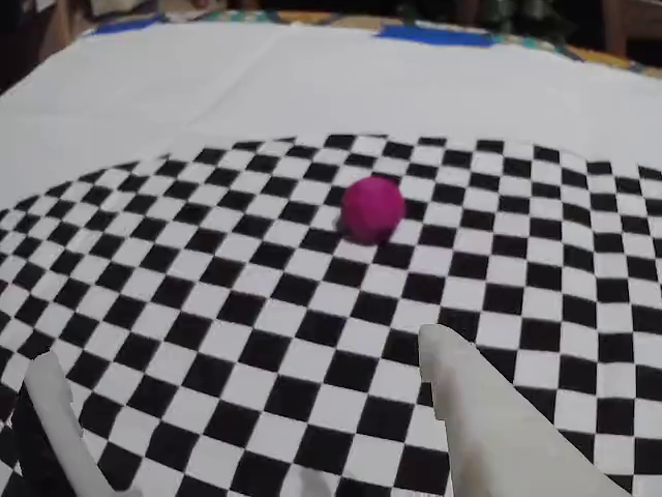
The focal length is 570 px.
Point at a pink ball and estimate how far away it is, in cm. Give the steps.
Location: (373, 202)
Edges: (351, 238), (390, 181)
Size in pixels = sqrt((390 - 351)^2 + (238 - 181)^2) = 69 px
True size: about 3.7 cm
Depth = focal length * true size / size in pixels = 570 * 3.7 / 69 = 30.6 cm
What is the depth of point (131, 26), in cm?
61.1
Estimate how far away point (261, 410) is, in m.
0.225
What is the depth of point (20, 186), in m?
0.351
